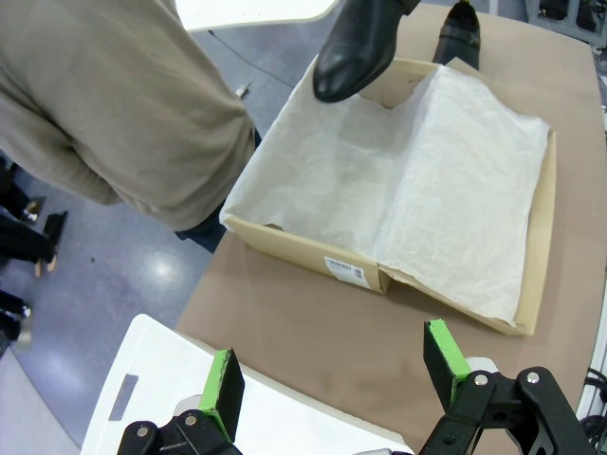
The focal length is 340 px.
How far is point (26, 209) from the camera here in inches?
90.17

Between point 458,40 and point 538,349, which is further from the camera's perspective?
point 458,40

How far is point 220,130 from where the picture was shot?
23.80 inches

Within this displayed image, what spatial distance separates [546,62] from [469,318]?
58.8 centimetres

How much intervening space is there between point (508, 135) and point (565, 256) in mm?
200

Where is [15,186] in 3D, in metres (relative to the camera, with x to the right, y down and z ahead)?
(-2.451, -0.397, 2.177)

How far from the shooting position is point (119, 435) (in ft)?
1.16

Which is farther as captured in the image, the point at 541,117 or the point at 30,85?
the point at 541,117

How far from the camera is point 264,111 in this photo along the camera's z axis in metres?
1.93

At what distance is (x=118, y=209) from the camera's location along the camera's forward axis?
6.738ft

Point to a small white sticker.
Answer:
(343,270)

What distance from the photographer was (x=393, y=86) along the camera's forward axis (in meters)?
0.54

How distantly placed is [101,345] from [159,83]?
5.720ft

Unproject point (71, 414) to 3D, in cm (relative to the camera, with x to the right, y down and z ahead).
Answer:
(-139.2, 109.2, 152.2)

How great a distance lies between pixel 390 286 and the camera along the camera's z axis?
458 millimetres

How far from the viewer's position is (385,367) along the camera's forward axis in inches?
16.35

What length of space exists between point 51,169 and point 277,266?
392mm

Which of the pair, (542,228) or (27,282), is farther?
(27,282)
